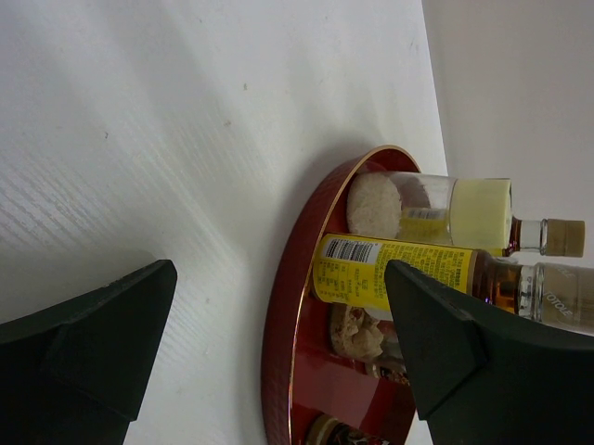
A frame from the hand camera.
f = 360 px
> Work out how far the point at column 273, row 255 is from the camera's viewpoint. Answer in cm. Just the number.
21.3
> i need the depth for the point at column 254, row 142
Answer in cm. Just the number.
19.5
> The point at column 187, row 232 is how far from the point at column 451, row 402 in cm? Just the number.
12.0
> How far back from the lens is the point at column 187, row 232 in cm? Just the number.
16.1
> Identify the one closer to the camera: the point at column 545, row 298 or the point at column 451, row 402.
point at column 451, row 402
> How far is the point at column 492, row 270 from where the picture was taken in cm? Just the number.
16.9
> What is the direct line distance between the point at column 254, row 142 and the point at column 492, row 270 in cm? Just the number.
13.4
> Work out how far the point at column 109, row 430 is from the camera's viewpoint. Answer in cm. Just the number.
10.1
